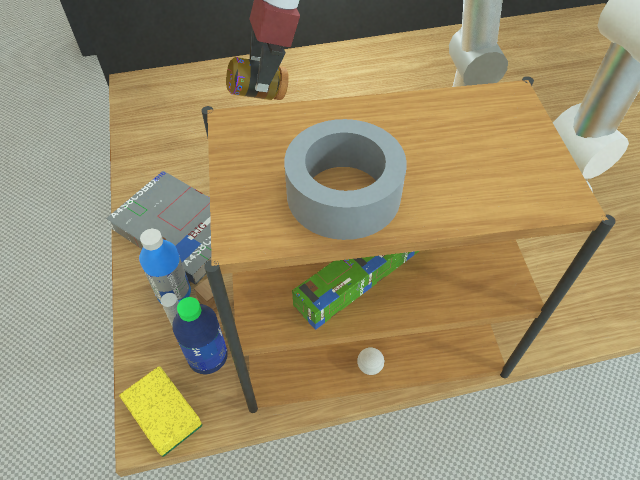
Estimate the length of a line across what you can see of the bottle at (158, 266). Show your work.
Actual span ≈ 5.4 cm
Opposite edges: (145, 272), (180, 259)
Apparent span = √((180 - 145)² + (272 - 259)²) = 37 px
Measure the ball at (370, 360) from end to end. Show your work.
Actual span ≈ 3.7 cm
Opposite edges: (370, 348), (370, 374)
Apparent span = 374 - 348 = 26 px
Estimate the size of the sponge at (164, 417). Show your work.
Actual span ≈ 10.8 cm
Opposite edges: (138, 381), (182, 440)
Apparent span = √((182 - 138)² + (440 - 381)²) = 74 px
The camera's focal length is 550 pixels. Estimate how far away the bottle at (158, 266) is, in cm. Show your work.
Depth = focal length × actual span / apparent span = 550 × 5.4 / 37 = 80.3 cm
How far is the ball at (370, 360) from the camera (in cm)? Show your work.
Depth = focal length × actual span / apparent span = 550 × 3.7 / 26 = 78.3 cm
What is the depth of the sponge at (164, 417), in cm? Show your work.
Depth = focal length × actual span / apparent span = 550 × 10.8 / 74 = 80.3 cm
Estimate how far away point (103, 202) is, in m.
2.011
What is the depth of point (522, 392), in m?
1.584
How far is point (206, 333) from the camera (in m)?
0.759
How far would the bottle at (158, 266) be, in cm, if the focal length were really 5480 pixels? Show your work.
Depth = focal length × actual span / apparent span = 5480 × 5.4 / 37 = 799.8 cm
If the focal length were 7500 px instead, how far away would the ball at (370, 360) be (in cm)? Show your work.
Depth = focal length × actual span / apparent span = 7500 × 3.7 / 26 = 1067.3 cm
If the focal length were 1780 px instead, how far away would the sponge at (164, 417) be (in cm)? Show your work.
Depth = focal length × actual span / apparent span = 1780 × 10.8 / 74 = 259.8 cm
